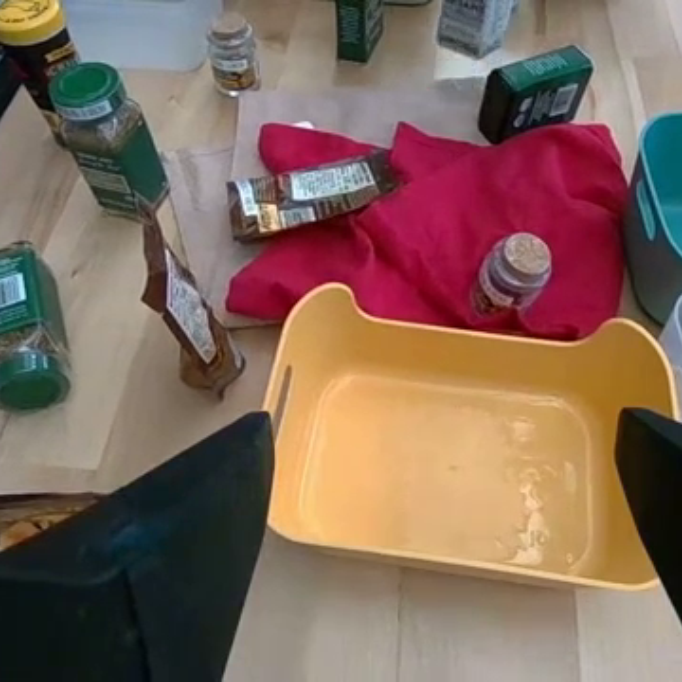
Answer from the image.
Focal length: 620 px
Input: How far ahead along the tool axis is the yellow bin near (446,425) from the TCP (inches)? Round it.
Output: 10 inches
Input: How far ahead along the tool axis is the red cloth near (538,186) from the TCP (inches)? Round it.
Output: 15 inches
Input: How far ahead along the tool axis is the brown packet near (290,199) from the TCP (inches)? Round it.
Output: 14 inches
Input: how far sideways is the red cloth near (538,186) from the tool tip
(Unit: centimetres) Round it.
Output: right: 11 centimetres
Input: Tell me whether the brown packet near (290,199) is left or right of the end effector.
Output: left
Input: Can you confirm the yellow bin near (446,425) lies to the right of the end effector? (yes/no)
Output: yes
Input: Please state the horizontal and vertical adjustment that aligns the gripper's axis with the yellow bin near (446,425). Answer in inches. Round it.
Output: right: 1 inch and down: 5 inches
